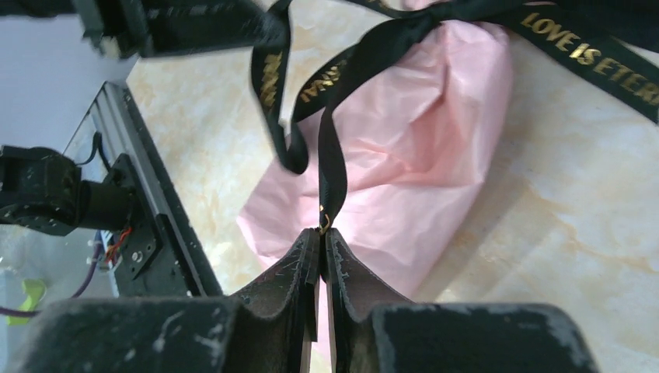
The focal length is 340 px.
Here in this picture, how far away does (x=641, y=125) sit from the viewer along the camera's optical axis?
18.7 centimetres

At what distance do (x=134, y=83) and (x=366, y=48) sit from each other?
20.37 inches

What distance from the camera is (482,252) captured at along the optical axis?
0.715 ft

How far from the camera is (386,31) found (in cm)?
19.6

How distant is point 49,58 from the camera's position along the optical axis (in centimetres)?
56.0

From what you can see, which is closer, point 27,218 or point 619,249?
point 619,249

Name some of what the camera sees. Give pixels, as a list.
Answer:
- black ribbon (329, 155)

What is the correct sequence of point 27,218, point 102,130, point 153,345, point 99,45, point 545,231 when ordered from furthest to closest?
1. point 102,130
2. point 27,218
3. point 545,231
4. point 99,45
5. point 153,345

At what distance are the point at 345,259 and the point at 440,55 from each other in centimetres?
14.1

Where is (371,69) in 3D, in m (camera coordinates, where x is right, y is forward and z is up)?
(0.026, 0.209, 0.074)

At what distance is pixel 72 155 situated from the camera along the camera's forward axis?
2.110 ft

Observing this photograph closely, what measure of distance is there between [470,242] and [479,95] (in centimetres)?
9.9

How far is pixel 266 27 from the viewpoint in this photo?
20.7cm

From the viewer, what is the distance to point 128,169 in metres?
0.490

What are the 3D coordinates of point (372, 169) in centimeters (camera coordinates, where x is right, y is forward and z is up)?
(2.9, 22.5, 1.3)

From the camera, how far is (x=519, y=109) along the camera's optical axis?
0.223 metres

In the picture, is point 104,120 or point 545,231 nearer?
point 545,231

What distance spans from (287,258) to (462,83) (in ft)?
0.452
